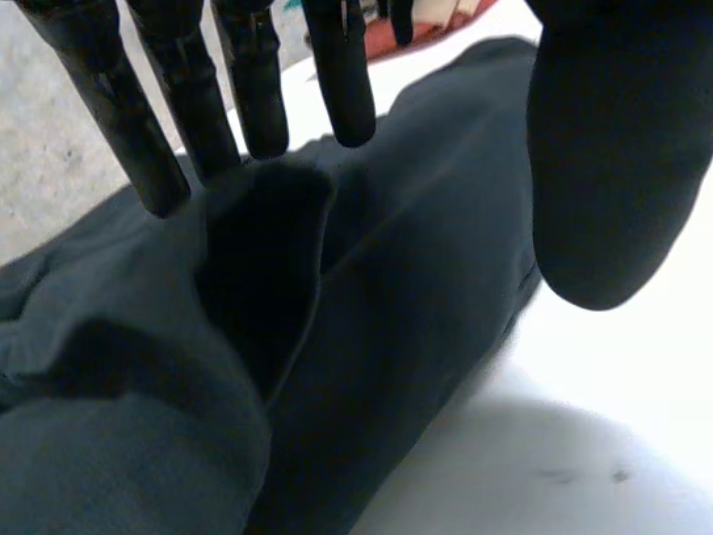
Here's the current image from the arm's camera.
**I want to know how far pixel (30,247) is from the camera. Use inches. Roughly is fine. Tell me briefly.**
The distance between the lens and pixel (30,247) is 24 inches.

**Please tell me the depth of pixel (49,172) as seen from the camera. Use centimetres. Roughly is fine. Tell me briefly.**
In this image, the depth of pixel (49,172) is roughly 63 centimetres.

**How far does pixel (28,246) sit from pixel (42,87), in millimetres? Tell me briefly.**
In the real scene, pixel (42,87) and pixel (28,246) are separated by 201 millimetres, point to point.

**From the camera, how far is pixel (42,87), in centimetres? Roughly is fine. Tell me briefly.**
From the lens, pixel (42,87) is about 62 centimetres away.

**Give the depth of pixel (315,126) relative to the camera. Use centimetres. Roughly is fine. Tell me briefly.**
In camera coordinates, pixel (315,126) has a depth of 49 centimetres.

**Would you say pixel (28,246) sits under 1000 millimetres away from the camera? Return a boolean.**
true

